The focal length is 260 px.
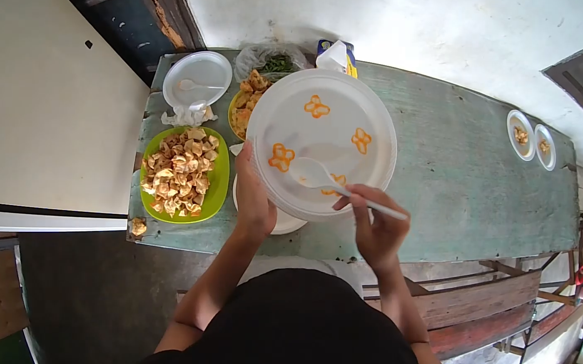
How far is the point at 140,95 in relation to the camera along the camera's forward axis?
744 millimetres

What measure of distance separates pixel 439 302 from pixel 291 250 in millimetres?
734

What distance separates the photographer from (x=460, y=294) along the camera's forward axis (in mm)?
848

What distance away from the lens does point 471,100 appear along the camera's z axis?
2.371ft

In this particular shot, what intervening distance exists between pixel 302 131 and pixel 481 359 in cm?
231.6

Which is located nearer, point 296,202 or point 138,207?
point 296,202

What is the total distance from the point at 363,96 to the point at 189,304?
39.1 cm

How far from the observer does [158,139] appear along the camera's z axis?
0.623 m

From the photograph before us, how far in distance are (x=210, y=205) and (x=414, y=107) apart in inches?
25.54

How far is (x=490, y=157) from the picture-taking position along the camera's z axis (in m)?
0.698

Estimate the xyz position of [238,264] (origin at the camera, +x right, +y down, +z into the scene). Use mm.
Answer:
(-71, 111, 329)

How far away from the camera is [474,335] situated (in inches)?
32.20

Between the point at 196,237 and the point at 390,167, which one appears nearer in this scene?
the point at 390,167

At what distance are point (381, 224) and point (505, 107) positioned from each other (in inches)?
36.16

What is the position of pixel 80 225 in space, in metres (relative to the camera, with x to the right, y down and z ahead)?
(-0.619, 0.116, 0.554)

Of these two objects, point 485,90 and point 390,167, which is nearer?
point 390,167

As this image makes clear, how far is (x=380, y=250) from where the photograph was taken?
0.927 ft

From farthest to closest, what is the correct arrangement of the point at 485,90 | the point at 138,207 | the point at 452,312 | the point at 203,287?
1. the point at 452,312
2. the point at 485,90
3. the point at 138,207
4. the point at 203,287

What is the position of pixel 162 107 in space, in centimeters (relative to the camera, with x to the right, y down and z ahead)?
(-36.8, -22.1, 64.9)

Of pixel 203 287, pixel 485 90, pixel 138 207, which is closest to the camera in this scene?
pixel 203 287

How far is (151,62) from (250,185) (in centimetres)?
77.7

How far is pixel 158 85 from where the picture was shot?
65.5 cm

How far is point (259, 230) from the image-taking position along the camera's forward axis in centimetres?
30.9
